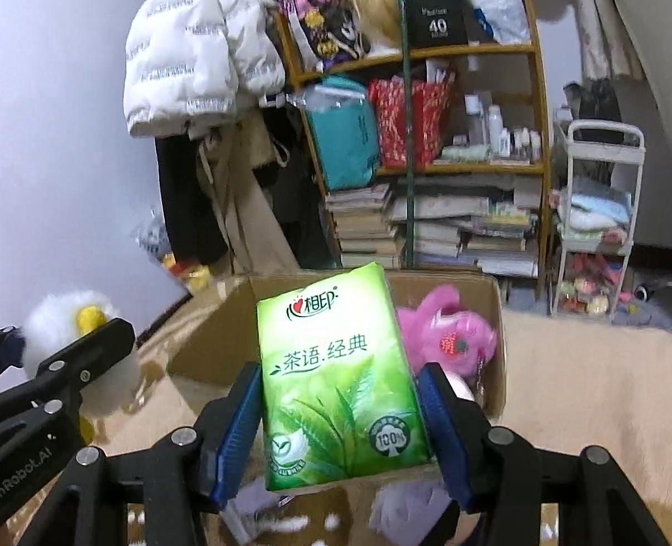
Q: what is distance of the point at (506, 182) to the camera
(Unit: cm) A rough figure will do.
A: About 90 cm.
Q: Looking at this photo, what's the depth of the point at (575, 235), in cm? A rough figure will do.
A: About 68 cm.
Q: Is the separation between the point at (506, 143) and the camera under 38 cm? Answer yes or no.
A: No.
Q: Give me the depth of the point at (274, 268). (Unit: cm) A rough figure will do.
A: About 123 cm.
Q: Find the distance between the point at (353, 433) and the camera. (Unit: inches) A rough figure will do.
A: About 4 in.
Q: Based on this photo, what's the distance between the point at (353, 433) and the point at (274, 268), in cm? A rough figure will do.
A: About 116 cm.
